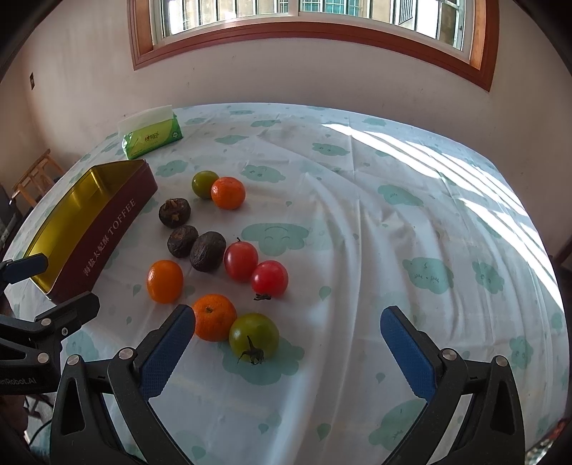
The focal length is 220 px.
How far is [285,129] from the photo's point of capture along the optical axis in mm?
410

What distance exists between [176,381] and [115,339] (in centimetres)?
8.0

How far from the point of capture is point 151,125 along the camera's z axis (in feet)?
1.137

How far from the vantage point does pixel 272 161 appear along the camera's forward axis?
325 mm

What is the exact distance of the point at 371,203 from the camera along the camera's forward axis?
26.3cm

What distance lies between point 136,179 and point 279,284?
238mm

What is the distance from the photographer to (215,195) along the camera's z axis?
0.237 metres

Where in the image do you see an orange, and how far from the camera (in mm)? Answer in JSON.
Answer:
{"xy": [213, 317], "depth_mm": 147}

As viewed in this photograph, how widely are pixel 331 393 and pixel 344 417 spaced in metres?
0.024

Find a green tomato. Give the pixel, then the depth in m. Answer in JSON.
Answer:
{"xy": [254, 336], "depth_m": 0.134}

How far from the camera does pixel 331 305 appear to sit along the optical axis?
0.592ft

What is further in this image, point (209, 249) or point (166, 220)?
point (166, 220)

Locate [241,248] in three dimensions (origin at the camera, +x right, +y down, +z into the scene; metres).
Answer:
(-0.039, 0.005, 0.185)

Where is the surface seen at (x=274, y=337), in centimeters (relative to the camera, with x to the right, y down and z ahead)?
(-0.8, 6.6, 14.2)

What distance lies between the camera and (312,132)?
40.4 cm

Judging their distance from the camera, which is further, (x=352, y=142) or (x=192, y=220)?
(x=352, y=142)

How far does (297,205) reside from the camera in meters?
0.260

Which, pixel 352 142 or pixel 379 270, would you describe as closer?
pixel 379 270

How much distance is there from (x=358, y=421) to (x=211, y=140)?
0.475 m
